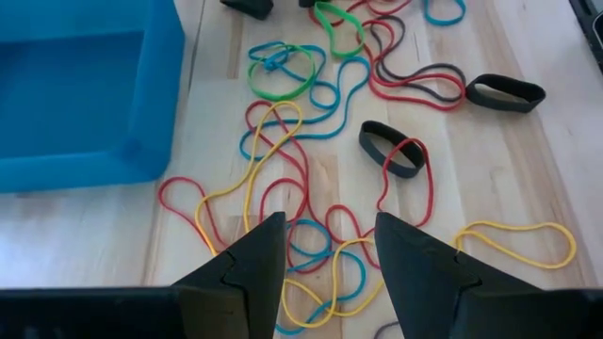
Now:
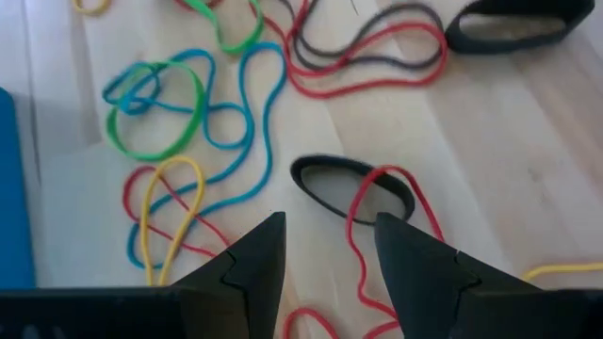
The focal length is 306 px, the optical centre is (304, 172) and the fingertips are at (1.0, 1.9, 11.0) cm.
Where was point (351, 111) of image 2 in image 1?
[400, 111]
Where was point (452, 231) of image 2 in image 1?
[438, 190]
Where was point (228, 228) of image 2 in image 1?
[308, 151]
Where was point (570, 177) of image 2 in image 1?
[510, 183]
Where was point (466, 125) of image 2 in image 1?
[463, 139]
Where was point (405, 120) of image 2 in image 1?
[429, 125]
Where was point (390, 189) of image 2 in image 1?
[408, 157]
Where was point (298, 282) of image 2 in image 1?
[341, 190]
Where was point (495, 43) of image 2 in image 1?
[491, 100]
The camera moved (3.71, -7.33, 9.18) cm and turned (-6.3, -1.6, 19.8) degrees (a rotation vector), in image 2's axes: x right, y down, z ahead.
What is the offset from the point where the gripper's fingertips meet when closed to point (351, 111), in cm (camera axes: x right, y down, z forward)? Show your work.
Match in image 1: (400, 111)
Lens distortion: small
With the camera's turn undone = (400, 111) rotated by (6.3, 1.6, -19.8) degrees = (379, 43)
Disparity in y = 43 − 111 = -68 px
Pixels from centre = 43 − 172 = -129 px
Depth = (focal length × move down − pixels from centre × move ahead) / disparity = (306 × (-7.33) − (-129) × 9.18) / (-68) = (-2242.98 − (-1184.22)) / (-68) = -1058.76 / (-68) = 15.6 cm
Right of the camera = (x − centre x) × depth / focal length = (351 − 304) × 15.6 / 306 = 2.4 cm
Down from the camera = (y − centre y) × depth / focal length = (111 − 172) × 15.6 / 306 = -3.1 cm
Offset = (right, down, depth) − fingertips = (2.4, -3.1, 15.6) − (1.0, 1.9, 11.0) = (1.4, -5.0, 4.6) cm
Between the fingers? no
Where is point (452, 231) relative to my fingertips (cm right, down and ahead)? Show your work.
Match in image 1: (438, 190)
Lens distortion: small
With the camera's turn undone = (438, 190) rotated by (6.3, 1.6, -19.8) degrees = (442, 108)
Disparity in y = 108 − 231 = -123 px
Pixels from centre = 108 − 172 = -64 px
Depth = (focal length × move down − pixels from centre × move ahead) / disparity = (306 × (-7.33) − (-64) × 9.18) / (-123) = (-2242.98 − (-587.52)) / (-123) = -1655.46 / (-123) = 13.5 cm
Right of the camera = (x − centre x) × depth / focal length = (452 − 304) × 13.5 / 306 = 6.5 cm
Down from the camera = (y − centre y) × depth / focal length = (231 − 172) × 13.5 / 306 = 2.6 cm
Offset = (right, down, depth) − fingertips = (6.5, 2.6, 13.5) − (1.0, 1.9, 11.0) = (5.5, 0.7, 2.5) cm
Between the fingers? no
